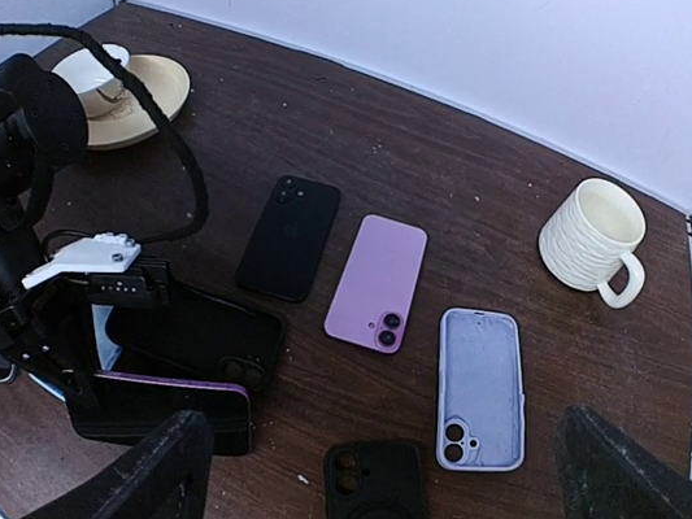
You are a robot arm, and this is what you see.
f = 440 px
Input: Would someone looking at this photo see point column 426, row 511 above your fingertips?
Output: no
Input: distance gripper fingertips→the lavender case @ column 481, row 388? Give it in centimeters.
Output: 30.1
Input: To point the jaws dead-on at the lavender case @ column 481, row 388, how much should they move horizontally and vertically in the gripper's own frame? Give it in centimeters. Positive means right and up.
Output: [9.0, -20.4]
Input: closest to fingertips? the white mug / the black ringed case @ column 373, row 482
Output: black ringed case
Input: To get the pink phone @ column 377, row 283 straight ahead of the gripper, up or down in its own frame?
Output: down
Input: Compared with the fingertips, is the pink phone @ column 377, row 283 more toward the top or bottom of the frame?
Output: top
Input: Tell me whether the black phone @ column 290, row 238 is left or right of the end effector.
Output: left
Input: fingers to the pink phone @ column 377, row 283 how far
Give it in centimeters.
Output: 32.1
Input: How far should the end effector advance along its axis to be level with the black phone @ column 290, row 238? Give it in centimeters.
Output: 32.0
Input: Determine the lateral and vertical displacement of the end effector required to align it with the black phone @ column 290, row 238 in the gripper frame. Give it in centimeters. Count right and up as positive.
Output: [-8.8, -11.6]
